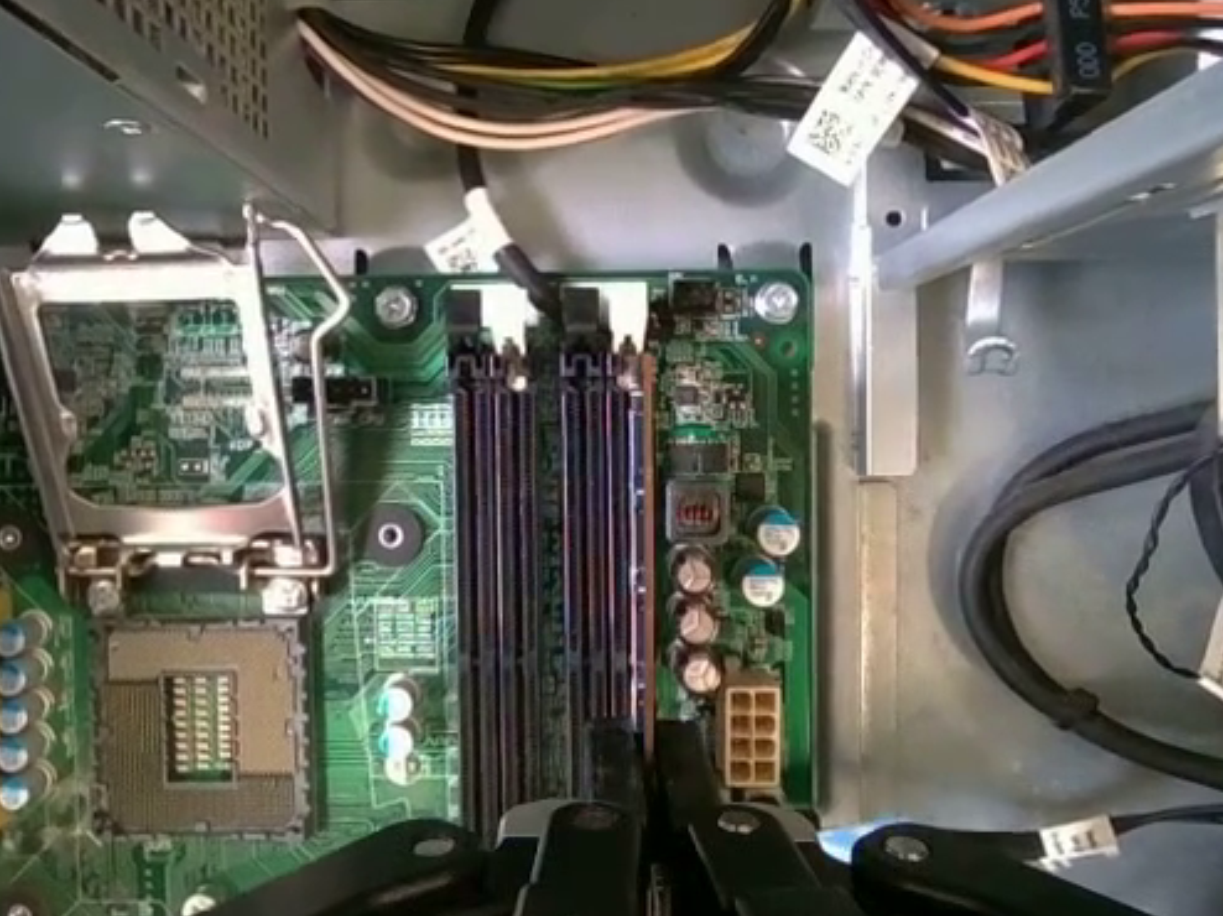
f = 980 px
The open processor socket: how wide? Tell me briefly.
3.9 cm or so.

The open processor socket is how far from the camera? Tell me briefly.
Roughly 18.8 cm.

